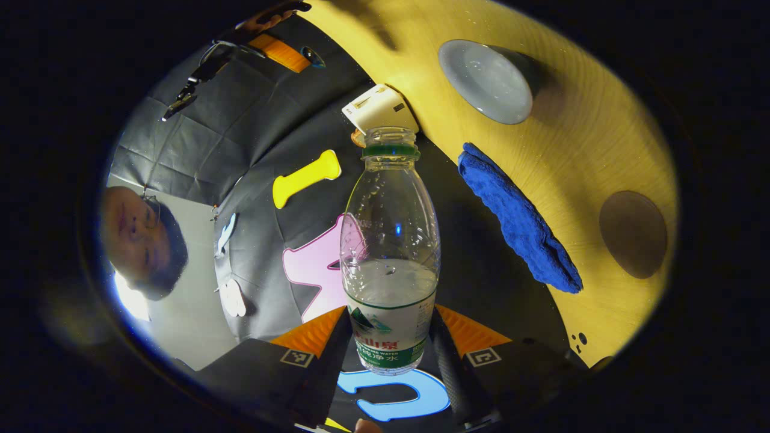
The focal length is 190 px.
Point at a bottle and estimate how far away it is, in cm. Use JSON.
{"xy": [388, 238], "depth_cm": 9.6}
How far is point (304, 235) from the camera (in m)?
0.513
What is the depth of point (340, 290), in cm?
42.0
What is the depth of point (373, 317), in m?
0.095
